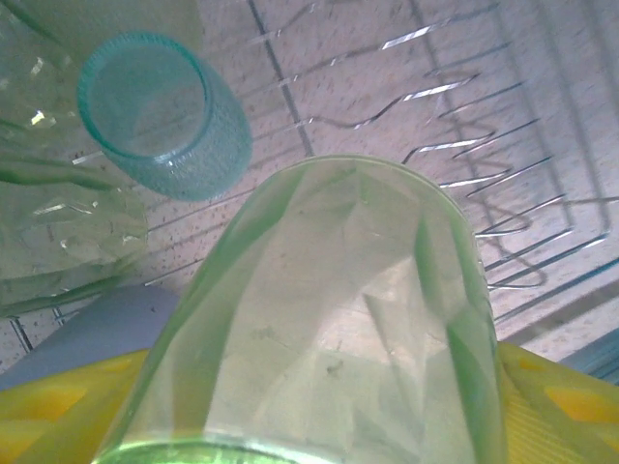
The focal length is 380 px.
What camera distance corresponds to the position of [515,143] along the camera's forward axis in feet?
1.01

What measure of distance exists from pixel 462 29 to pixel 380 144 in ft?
0.38

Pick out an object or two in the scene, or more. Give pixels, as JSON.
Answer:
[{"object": "faceted translucent green plastic cup", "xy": [329, 319]}]

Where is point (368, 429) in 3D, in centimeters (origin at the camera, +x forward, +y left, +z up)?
(5.1, -0.8, -2.7)

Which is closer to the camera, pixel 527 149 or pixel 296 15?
pixel 296 15

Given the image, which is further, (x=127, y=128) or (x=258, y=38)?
(x=258, y=38)

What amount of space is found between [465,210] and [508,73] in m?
0.12

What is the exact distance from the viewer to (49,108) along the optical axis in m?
0.25

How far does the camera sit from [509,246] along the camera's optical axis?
0.31 m

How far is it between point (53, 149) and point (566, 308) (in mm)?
421

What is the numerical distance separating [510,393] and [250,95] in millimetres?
259

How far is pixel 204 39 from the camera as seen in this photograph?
0.27m

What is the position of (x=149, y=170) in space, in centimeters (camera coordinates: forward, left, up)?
(15.3, 6.5, 2.5)

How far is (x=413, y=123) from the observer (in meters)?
0.29

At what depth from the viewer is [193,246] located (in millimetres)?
273

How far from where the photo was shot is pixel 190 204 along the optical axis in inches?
10.69

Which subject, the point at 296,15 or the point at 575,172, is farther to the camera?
the point at 575,172

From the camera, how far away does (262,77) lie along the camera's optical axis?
10.79 inches
